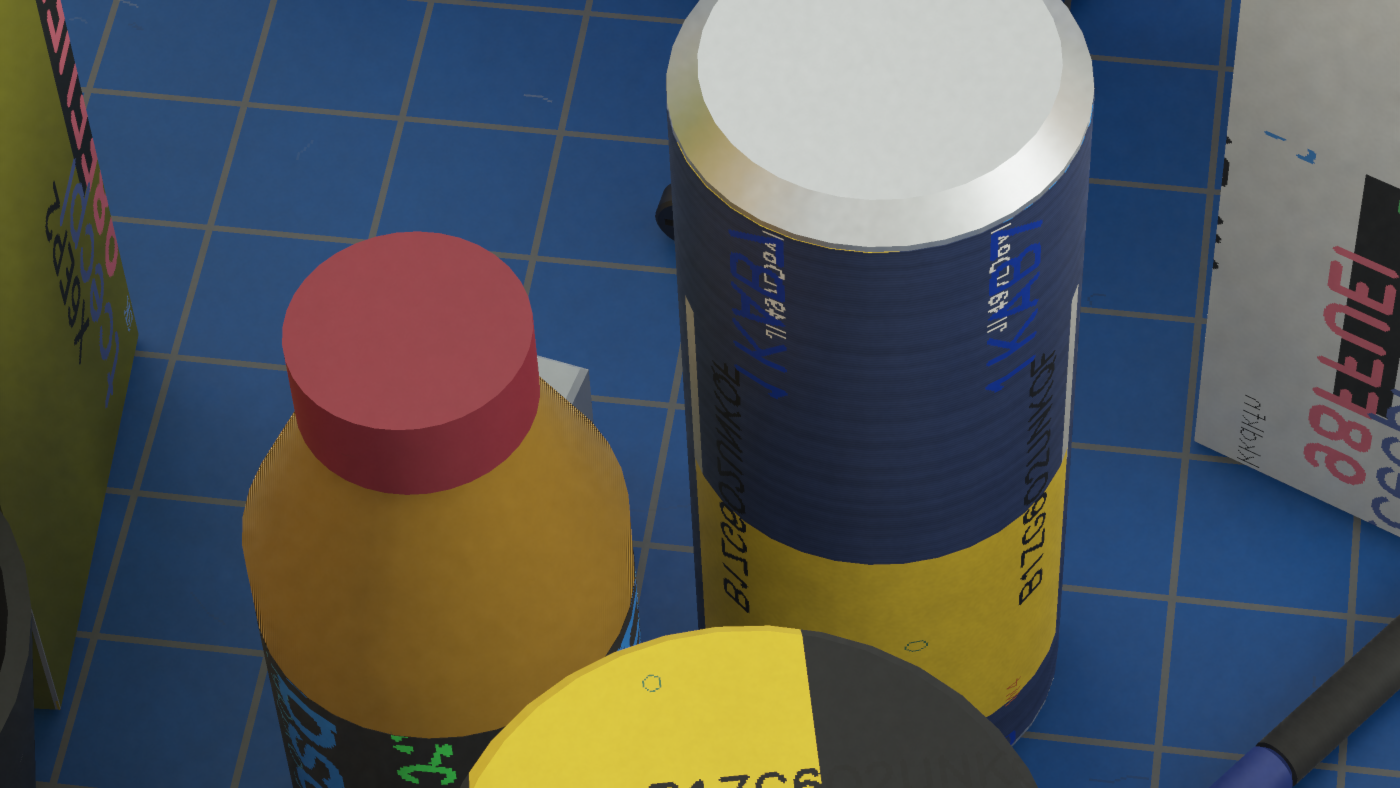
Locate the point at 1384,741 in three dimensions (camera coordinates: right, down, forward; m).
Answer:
(0.100, 0.051, 0.598)

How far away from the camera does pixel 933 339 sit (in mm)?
505

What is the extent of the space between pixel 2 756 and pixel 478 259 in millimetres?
91

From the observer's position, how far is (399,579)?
1.628 ft

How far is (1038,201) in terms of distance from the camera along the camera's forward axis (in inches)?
19.49

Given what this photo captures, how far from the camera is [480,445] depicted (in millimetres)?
484

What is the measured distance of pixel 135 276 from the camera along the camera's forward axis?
658 mm

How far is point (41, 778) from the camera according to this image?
1.974 feet

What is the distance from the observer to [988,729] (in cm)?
42.7

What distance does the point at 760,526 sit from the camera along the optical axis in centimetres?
54.6

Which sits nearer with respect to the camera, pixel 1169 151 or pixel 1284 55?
pixel 1284 55

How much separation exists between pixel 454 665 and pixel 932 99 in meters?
0.091

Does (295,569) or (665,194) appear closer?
(295,569)

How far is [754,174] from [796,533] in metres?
0.067

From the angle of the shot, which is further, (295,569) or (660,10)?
(660,10)

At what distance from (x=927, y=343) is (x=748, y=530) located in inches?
2.14

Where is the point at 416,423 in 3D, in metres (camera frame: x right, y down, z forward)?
(-0.033, 0.003, 0.478)

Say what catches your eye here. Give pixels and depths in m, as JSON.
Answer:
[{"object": "bottle", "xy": [426, 520], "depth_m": 0.492}]
